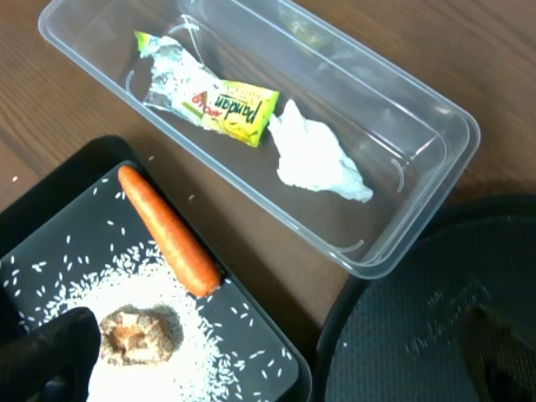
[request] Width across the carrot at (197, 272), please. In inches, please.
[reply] Roughly 1.0 inches.
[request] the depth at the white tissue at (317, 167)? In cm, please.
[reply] Estimated at 31.5 centimeters.
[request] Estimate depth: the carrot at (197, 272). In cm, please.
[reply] Its depth is about 30.8 centimeters.
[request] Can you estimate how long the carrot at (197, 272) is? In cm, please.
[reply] That's around 13.8 centimeters.
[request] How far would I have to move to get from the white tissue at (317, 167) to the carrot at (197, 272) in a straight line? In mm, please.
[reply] I get 129 millimeters.
